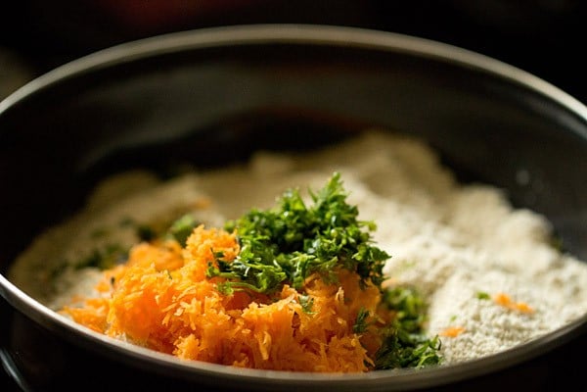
Input: Can u tell how long the orange grated carrot pile located at (233, 319) is
Answer in a sentence.
Output: Taking its longest dimension, the orange grated carrot pile located at (233, 319) measures about 0.102 meters.
Input: Give me the depth of the green herb located at (301, 243). Answer in a sentence.
Output: From the viewpoint of this photo, the green herb located at (301, 243) is 0.393 meters away.
Input: Can you measure the green herb located at (301, 243) to the orange grated carrot pile located at (233, 319)? Answer in a sentence.
Output: The orange grated carrot pile located at (233, 319) lies at a distance from the green herb located at (301, 243) of about 0.050 meters.
